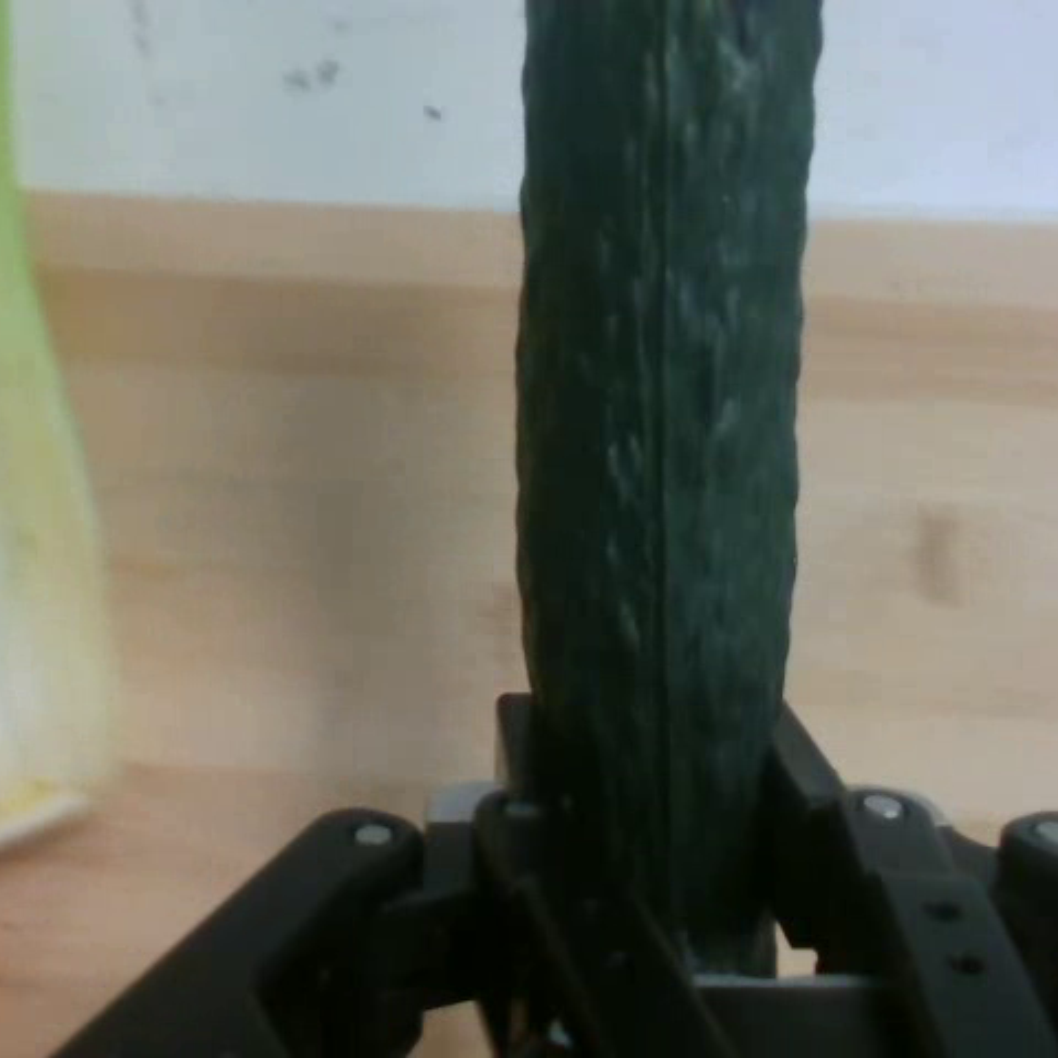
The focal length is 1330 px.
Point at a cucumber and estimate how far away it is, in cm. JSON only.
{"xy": [671, 109], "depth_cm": 13.1}
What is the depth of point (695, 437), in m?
0.138
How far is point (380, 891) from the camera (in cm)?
12.6
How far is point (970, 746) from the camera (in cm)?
29.6
